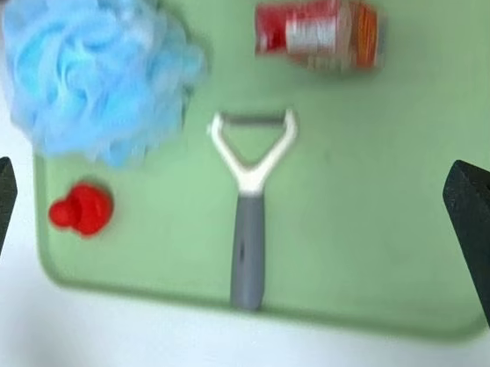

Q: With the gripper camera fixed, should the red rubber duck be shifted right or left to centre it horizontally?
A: Right
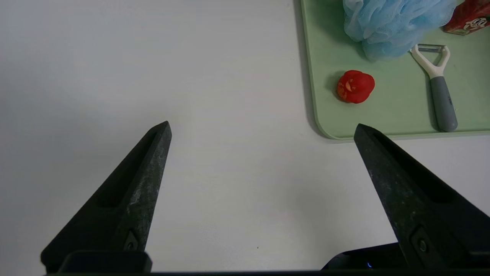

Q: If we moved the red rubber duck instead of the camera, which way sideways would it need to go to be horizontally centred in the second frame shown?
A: Left
